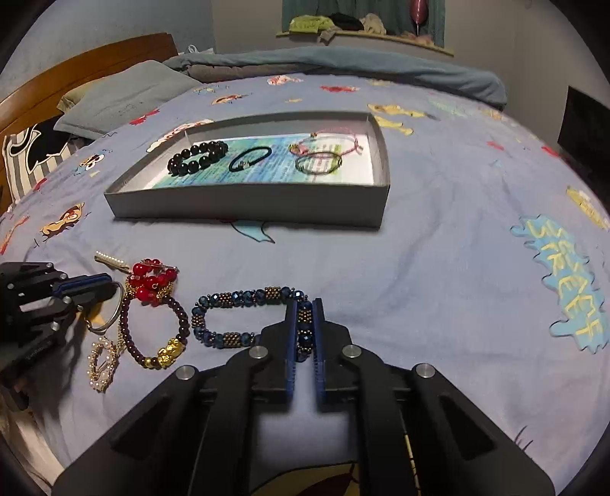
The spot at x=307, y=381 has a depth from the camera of 0.092 meters.
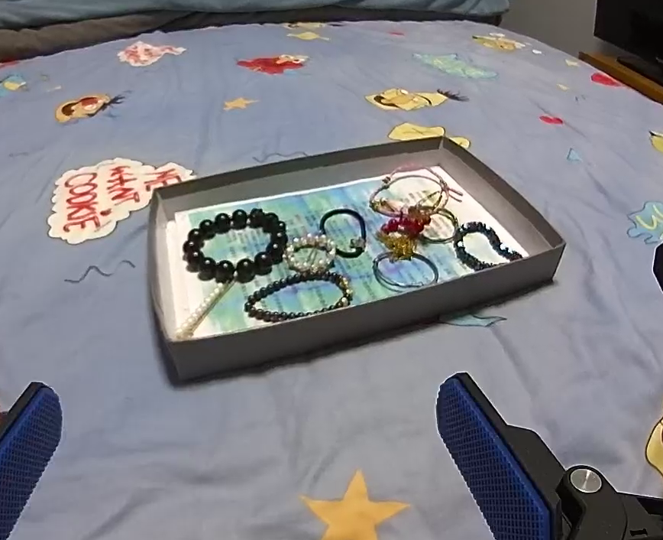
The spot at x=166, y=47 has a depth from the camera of 0.882 meters.
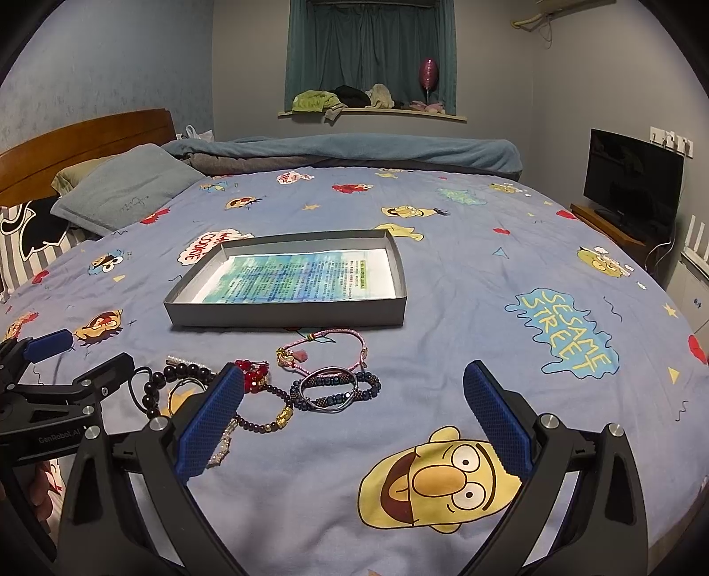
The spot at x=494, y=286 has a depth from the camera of 0.341 meters.
